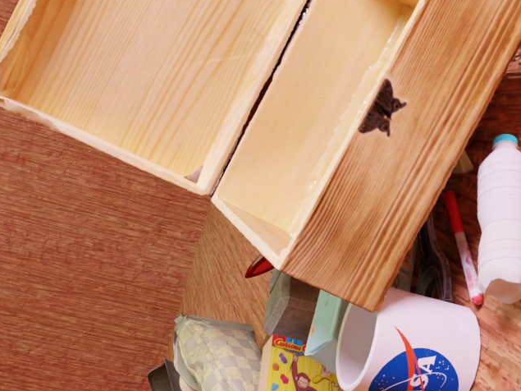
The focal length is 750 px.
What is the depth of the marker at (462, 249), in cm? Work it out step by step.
Opposite edges: (448, 190), (479, 307)
True span parallel to the image plane ≈ 10.7 cm
Apparent span = √((479 - 448)² + (307 - 190)²) = 121 px
Depth = focal length × true span / apparent span = 750 × 10.7 / 121 = 66.3 cm
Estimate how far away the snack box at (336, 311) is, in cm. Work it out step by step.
Opposite edges: (414, 246), (312, 358)
True span parallel to the image plane ≈ 14.9 cm
Apparent span = √((414 - 312)² + (358 - 246)²) = 151 px
Depth = focal length × true span / apparent span = 750 × 14.9 / 151 = 74.0 cm
